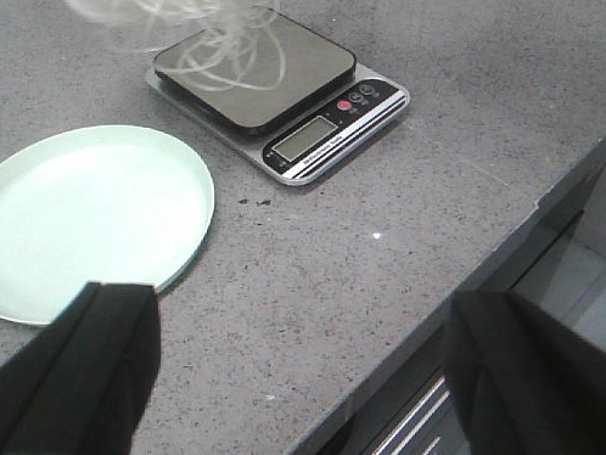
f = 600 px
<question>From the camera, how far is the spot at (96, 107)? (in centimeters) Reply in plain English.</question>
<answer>About 53.6 cm from the camera.</answer>
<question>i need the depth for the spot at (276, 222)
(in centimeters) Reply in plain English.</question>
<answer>43.9 cm or so.</answer>
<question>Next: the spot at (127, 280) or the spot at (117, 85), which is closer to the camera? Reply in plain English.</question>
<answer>The spot at (127, 280) is the nearer one.</answer>
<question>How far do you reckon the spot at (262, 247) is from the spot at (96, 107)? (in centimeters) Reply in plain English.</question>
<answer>Roughly 22.8 cm in a straight line.</answer>
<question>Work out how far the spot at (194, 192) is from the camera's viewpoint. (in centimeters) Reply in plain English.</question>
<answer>Roughly 44.5 cm from the viewpoint.</answer>
